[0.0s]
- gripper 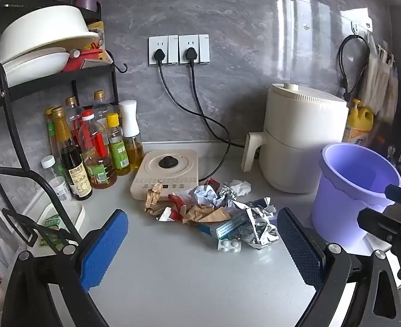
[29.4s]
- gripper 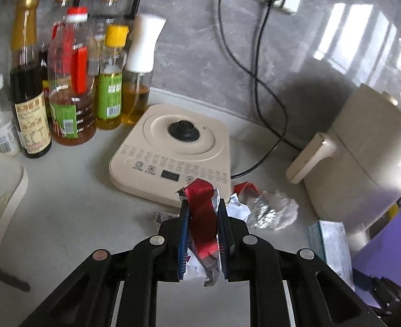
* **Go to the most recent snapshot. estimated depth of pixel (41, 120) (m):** 0.19
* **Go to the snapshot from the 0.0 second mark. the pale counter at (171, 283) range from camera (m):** 0.27
